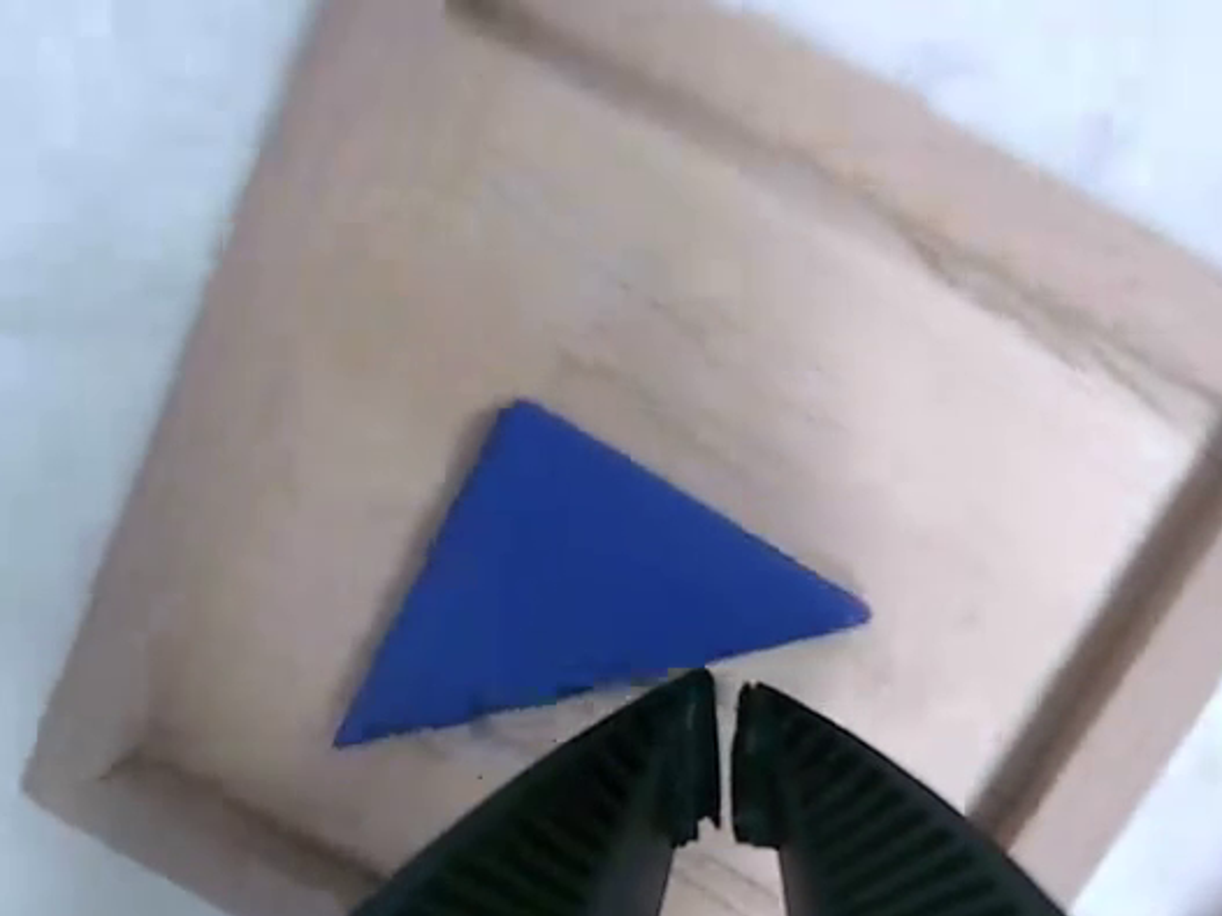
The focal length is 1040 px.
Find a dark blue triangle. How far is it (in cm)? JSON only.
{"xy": [583, 592], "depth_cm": 12.4}
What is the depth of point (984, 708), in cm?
12.5
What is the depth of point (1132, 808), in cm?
12.7
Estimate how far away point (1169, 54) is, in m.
0.110
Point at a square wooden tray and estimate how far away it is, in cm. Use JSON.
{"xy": [1090, 418], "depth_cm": 11.7}
